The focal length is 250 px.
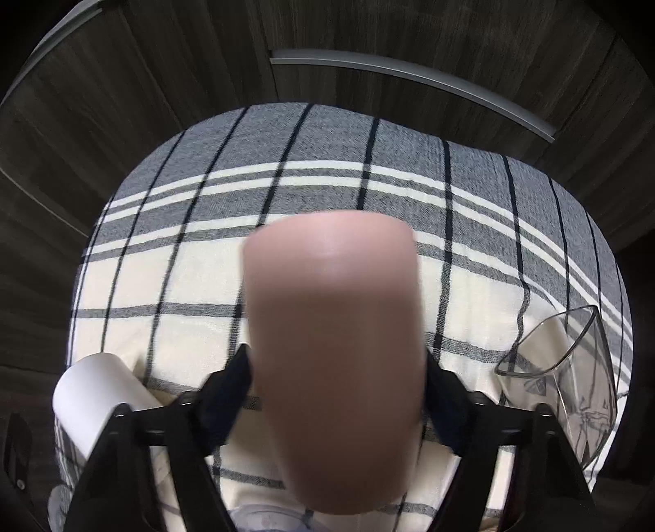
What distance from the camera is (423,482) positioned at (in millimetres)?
104

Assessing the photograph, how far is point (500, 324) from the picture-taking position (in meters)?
0.127

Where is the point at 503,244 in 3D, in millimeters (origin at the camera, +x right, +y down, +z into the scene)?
(118, -25, 142)

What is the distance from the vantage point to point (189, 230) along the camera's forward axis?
15.6 cm

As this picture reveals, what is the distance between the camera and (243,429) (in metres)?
0.119

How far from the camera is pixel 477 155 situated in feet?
0.545

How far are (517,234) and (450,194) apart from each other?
59 mm

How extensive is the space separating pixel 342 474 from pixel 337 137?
0.208m

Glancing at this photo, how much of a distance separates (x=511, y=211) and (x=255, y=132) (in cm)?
21.6

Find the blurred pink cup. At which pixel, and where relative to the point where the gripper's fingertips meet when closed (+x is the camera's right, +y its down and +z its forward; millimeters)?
(335, 359), offset (0, -13, -56)

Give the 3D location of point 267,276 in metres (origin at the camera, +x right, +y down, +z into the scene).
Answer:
(-0.020, -0.001, 0.078)

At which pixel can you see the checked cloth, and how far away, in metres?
[172, 278], 0.146 metres

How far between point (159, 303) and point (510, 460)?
0.258 m

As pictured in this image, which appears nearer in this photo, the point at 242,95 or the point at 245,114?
the point at 245,114

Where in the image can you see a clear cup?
(572,368)

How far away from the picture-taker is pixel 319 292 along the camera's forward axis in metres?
0.073

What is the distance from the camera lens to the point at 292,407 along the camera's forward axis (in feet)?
0.253

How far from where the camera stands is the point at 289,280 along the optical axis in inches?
2.94

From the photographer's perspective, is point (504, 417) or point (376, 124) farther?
point (376, 124)

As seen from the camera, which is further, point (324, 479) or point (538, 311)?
point (538, 311)
